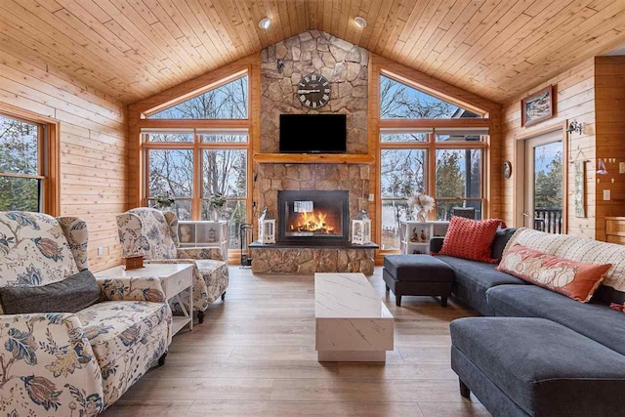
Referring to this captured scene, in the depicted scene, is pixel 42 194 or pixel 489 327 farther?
pixel 42 194

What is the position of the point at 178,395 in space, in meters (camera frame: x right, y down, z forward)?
(-0.77, 1.07, 1.94)

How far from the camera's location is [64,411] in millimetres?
1509

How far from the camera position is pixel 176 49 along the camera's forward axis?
15.3 ft

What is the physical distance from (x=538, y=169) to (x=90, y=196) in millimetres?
6489

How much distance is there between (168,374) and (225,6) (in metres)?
4.18

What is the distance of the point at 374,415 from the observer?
1.75 metres

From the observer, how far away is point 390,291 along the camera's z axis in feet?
13.5

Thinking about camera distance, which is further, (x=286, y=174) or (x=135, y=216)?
(x=286, y=174)

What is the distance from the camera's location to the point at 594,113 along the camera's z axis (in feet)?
12.3

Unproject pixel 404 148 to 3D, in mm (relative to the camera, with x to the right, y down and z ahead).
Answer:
(1603, -1035, 5855)

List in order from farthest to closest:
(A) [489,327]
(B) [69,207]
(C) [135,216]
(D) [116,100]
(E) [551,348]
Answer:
(D) [116,100] > (B) [69,207] > (C) [135,216] > (A) [489,327] > (E) [551,348]

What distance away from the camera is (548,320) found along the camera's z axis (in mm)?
1922

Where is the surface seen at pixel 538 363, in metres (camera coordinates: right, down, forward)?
(0.91, 0.63, 1.36)

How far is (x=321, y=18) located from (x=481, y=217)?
4.22 m

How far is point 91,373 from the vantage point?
5.04 feet

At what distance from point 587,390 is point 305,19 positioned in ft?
18.1

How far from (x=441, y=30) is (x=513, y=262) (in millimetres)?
3048

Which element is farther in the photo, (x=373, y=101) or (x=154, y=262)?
(x=373, y=101)

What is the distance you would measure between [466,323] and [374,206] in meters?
3.90

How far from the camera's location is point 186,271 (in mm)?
2832

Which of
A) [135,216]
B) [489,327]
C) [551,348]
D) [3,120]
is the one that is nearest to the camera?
[551,348]

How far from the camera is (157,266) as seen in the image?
2.86 m
